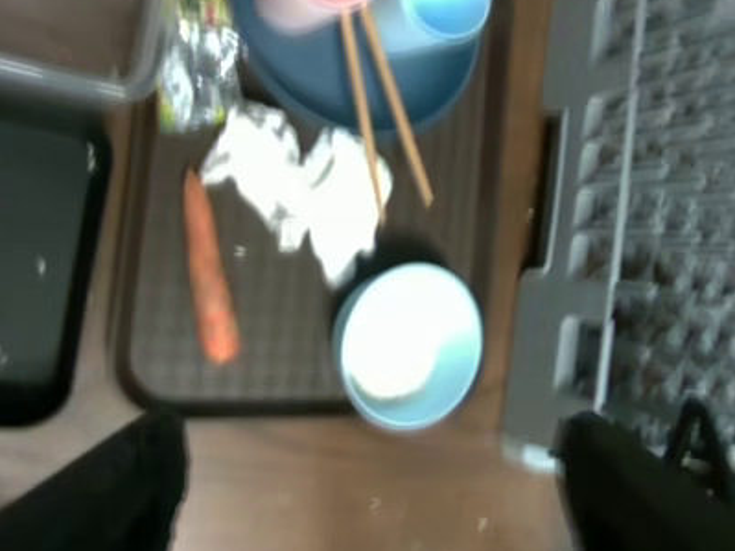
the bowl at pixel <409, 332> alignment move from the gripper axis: Right by 31 mm, then down by 215 mm.
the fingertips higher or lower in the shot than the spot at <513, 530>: Higher.
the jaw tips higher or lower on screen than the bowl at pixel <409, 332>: Lower.
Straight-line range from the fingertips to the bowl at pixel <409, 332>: 393 mm.
